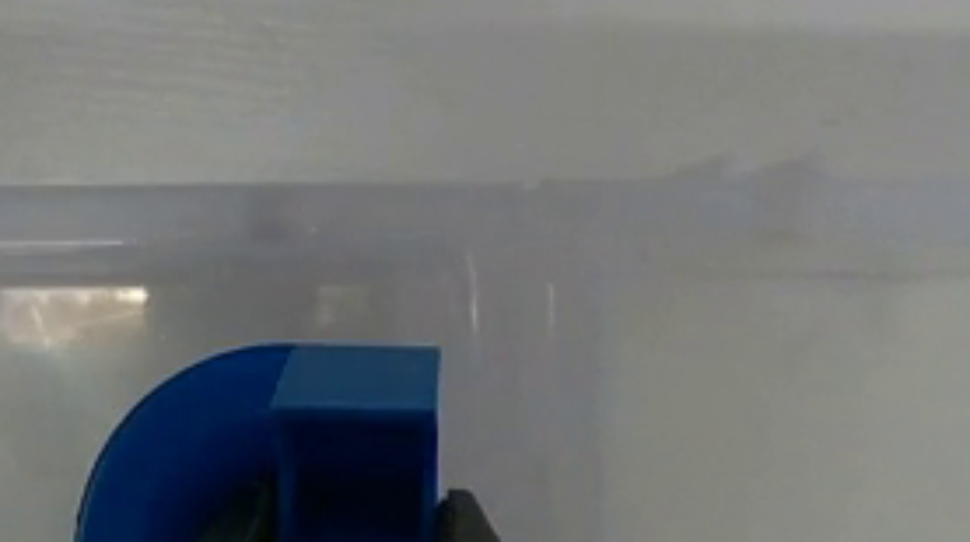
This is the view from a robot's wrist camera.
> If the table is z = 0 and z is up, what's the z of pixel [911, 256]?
0 millimeters.
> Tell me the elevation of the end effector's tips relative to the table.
113 millimeters.
